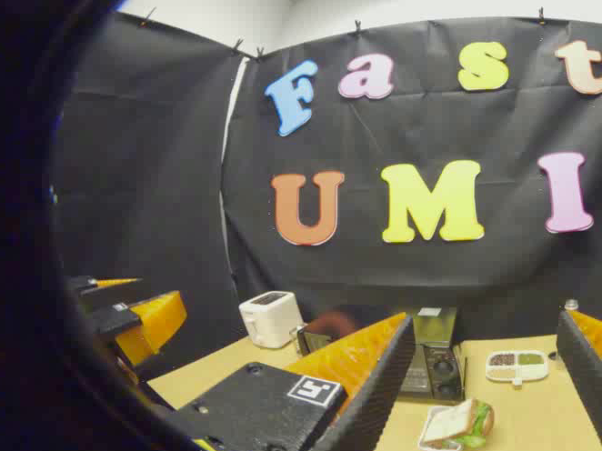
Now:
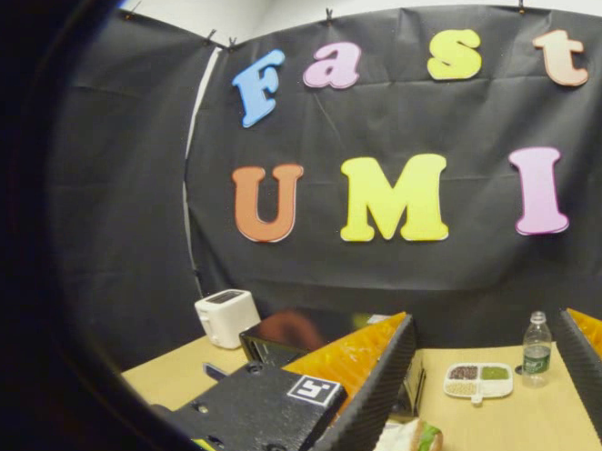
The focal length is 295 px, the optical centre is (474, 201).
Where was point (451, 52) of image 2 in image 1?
[480, 63]
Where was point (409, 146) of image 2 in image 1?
[445, 153]
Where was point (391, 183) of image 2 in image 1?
[429, 187]
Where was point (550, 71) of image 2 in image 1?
[572, 81]
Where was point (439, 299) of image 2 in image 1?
[477, 294]
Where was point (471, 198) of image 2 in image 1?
[504, 200]
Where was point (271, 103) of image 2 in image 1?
[307, 112]
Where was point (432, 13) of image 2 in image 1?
[458, 25]
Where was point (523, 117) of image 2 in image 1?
[549, 125]
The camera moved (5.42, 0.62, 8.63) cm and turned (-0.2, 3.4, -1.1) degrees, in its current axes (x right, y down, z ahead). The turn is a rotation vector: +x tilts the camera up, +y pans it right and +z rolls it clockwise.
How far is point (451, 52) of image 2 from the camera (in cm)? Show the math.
In image 1: (480, 63)
Lens distortion: too large to triangulate
Depth by eye ≈ 95.2 cm
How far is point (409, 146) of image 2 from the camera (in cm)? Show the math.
In image 1: (445, 153)
Lens distortion: too large to triangulate
Depth by eye ≈ 92.4 cm
